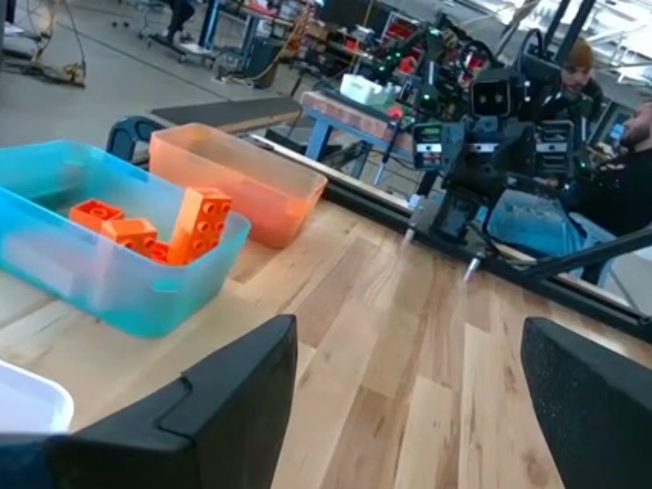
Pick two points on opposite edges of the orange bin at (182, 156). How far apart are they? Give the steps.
Real size ~ 18.4 cm
Edges: (150, 145), (307, 216)
Size in pixels = sqrt((307 - 150)**2 + (216 - 145)**2) = 172 px
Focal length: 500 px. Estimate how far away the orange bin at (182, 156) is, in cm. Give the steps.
Distance from the camera = focal length * real size / size in pixels = 500 * 18.4 / 172 = 53.5 cm
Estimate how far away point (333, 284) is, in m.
0.533
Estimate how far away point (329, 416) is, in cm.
35.3
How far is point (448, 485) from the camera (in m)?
0.337
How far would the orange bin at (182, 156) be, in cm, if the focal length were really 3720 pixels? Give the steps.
Distance from the camera = focal length * real size / size in pixels = 3720 * 18.4 / 172 = 398.0 cm
